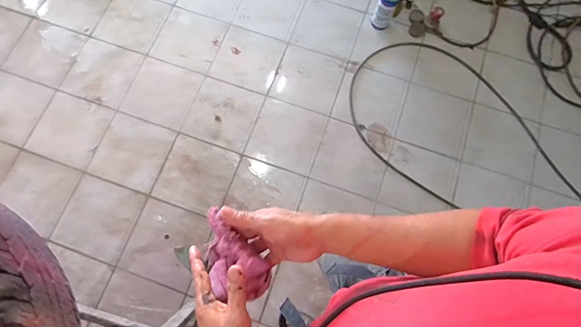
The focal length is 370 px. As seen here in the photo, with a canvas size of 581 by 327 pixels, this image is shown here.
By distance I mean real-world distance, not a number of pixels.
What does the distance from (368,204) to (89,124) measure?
4.014 feet

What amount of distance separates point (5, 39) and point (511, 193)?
2298mm

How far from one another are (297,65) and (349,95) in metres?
0.273

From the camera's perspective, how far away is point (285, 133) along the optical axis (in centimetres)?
157.2

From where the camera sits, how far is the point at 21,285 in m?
0.502

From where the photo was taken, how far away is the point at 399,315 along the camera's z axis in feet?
1.225

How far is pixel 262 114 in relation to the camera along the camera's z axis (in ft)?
5.201

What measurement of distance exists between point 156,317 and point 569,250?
4.381ft

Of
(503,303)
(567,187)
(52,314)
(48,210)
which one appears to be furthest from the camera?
(567,187)

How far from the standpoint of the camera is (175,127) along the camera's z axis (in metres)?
1.550

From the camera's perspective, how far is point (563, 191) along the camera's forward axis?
5.101ft

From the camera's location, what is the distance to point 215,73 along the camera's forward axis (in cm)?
161.3

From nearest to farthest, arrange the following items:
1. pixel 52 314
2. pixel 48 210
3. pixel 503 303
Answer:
pixel 503 303 → pixel 52 314 → pixel 48 210

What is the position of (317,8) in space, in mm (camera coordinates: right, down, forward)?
(128, -743, 1749)

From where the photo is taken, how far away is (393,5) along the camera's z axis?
158.3 cm

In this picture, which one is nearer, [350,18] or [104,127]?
[104,127]

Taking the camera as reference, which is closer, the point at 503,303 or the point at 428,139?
the point at 503,303

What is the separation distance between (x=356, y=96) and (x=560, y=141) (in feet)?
3.035

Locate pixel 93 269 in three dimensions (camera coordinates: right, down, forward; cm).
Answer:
(-74.2, 39.7, 136.1)

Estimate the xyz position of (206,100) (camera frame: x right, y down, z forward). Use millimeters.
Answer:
(-369, -274, 1581)

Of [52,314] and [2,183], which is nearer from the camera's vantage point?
[52,314]

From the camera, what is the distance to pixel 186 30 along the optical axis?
166.8 centimetres

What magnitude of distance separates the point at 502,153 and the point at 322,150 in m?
0.767
